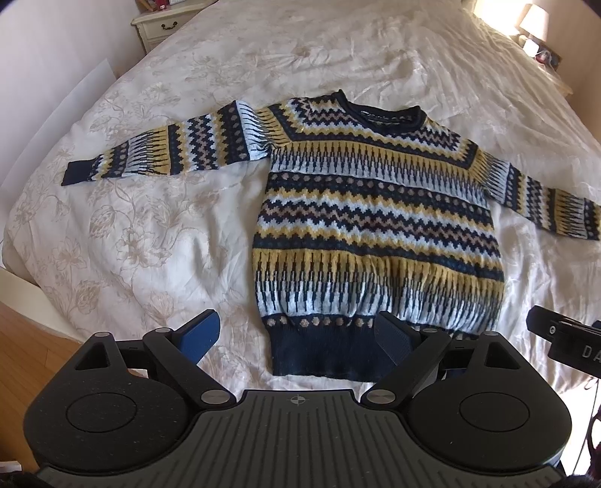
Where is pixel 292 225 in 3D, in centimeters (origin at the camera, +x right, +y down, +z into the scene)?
(-0.7, -3.4, 37.2)

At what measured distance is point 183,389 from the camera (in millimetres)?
63

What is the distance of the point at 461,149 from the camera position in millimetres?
469

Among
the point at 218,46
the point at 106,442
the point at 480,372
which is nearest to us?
the point at 106,442

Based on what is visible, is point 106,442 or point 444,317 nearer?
point 106,442

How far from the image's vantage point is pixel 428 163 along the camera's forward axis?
0.443 metres

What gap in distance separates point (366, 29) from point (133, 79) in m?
0.744

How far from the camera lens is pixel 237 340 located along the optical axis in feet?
1.123

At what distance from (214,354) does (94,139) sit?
49.2cm

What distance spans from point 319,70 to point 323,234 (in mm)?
438

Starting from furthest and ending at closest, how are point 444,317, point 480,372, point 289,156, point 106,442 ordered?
point 289,156
point 444,317
point 480,372
point 106,442

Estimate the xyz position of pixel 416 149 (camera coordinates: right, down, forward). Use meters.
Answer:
(0.216, -0.187, 0.459)

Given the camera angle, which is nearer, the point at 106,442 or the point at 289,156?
the point at 106,442

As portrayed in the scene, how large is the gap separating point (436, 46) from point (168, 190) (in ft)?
3.258

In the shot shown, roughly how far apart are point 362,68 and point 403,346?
689 millimetres

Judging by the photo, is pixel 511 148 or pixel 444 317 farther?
pixel 511 148

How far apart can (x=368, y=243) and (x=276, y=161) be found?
19.4 cm

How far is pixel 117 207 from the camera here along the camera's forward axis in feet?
1.174

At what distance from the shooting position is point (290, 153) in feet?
1.451

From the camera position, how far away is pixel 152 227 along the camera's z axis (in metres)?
0.362

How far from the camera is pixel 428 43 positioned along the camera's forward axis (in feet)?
2.344

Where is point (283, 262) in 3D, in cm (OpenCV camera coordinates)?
(-1.8, 1.5, 35.0)

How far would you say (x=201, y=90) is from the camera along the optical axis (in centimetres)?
51.2
